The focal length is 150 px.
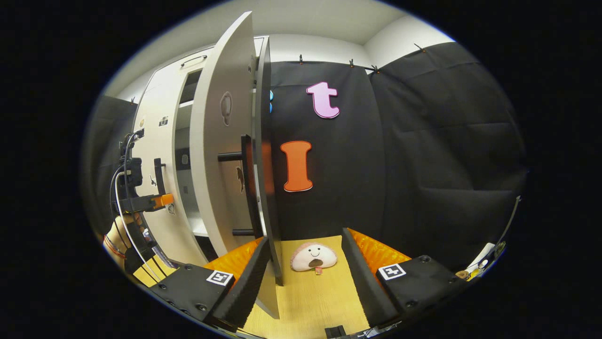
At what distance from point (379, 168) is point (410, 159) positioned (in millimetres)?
188

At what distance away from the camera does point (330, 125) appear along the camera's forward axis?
2.097ft

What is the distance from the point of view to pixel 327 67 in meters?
0.604

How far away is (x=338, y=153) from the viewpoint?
661 mm

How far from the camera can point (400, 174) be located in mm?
715

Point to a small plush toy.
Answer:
(314, 257)

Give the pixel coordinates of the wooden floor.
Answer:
(310, 301)

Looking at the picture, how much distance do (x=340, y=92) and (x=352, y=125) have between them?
0.202 m

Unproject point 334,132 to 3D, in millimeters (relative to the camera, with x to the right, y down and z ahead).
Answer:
(148, -208, 647)

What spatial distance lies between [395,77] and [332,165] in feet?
2.486

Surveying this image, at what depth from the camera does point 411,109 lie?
0.592 m

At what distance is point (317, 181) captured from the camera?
64.7cm

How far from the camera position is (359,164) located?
69.3cm

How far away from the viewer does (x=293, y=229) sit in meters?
0.642

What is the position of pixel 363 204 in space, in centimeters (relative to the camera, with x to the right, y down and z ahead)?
(32.3, 18.6, 72.6)

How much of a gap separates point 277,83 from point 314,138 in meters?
0.340
